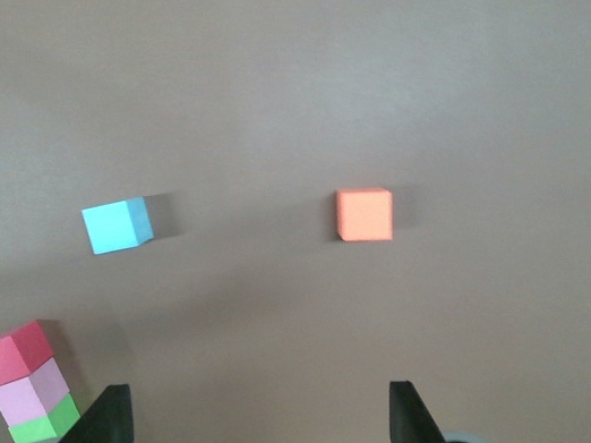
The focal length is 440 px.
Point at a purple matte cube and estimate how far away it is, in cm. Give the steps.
Pixel: (28, 398)
Endpoints: (24, 379), (43, 416)
Apparent span = sqrt((43 - 24)^2 + (416 - 379)^2) = 42 px
Actual span: about 5.8 cm
Distance = focal length * actual span / apparent span = 440 * 5.8 / 42 = 60.8 cm
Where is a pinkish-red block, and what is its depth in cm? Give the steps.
Pixel: (18, 351)
Endpoints: (3, 333), (25, 376)
Apparent span = sqrt((25 - 3)^2 + (376 - 333)^2) = 48 px
Actual span: about 6.5 cm
Distance = focal length * actual span / apparent span = 440 * 6.5 / 48 = 59.6 cm
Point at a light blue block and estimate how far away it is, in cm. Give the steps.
Pixel: (119, 227)
Endpoints: (87, 233), (148, 219)
Apparent span = sqrt((148 - 87)^2 + (233 - 219)^2) = 63 px
Actual span: about 7.6 cm
Distance = focal length * actual span / apparent span = 440 * 7.6 / 63 = 53.1 cm
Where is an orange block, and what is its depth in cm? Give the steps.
Pixel: (362, 207)
Endpoints: (337, 214), (392, 214)
Apparent span = 392 - 337 = 55 px
Actual span: about 6.6 cm
Distance = focal length * actual span / apparent span = 440 * 6.6 / 55 = 52.8 cm
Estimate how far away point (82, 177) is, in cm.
59.6
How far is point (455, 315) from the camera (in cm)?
62.0
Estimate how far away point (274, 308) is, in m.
0.62
